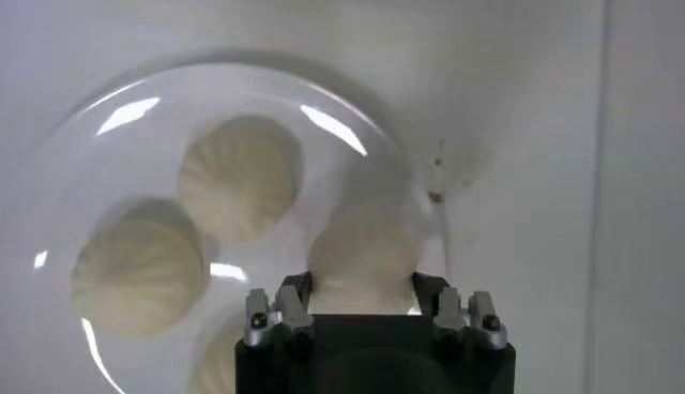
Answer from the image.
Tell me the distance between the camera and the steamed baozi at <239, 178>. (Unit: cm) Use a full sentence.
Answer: The distance from the camera to the steamed baozi at <239, 178> is 27.6 cm.
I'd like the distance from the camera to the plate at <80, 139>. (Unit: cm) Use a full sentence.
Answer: The distance from the camera to the plate at <80, 139> is 25.4 cm.
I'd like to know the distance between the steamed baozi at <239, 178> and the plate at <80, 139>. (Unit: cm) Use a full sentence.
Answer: In the real scene, the steamed baozi at <239, 178> and the plate at <80, 139> are separated by 11.5 cm, point to point.
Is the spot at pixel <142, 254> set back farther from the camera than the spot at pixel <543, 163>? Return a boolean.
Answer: False
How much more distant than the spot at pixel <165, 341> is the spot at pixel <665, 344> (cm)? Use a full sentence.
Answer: Measured from the camera, the spot at pixel <665, 344> sits behind the spot at pixel <165, 341> by 6.9 cm.
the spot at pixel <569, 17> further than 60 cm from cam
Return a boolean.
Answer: False
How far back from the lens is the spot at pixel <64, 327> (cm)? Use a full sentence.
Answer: Seen from the camera, the spot at pixel <64, 327> lies at a depth of 26.4 cm.
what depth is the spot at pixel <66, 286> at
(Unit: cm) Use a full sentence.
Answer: The depth of the spot at pixel <66, 286> is 26.5 cm.
